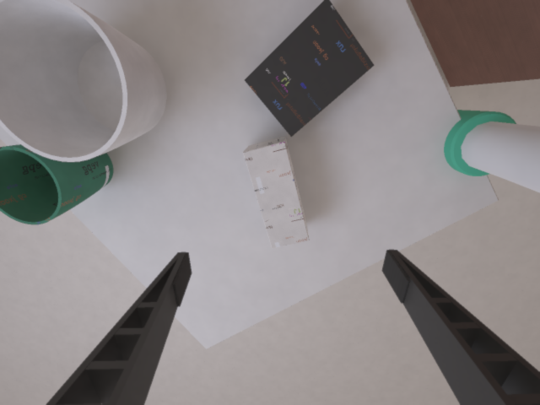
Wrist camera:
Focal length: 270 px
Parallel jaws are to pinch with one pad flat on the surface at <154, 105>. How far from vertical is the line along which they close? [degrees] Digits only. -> 83
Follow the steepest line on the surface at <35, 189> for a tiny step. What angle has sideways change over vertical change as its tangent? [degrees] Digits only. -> 5
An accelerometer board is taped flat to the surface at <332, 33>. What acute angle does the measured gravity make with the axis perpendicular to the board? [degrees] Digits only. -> 0
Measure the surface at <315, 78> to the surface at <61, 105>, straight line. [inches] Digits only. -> 14
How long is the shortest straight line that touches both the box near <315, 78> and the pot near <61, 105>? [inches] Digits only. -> 5
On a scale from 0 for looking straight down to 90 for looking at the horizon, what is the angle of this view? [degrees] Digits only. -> 21
